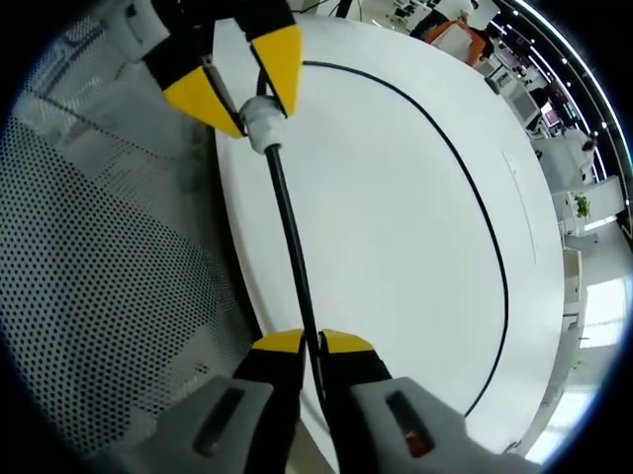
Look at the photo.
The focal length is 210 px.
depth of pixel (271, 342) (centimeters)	8.6
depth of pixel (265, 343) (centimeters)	8.4
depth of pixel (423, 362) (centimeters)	17.9
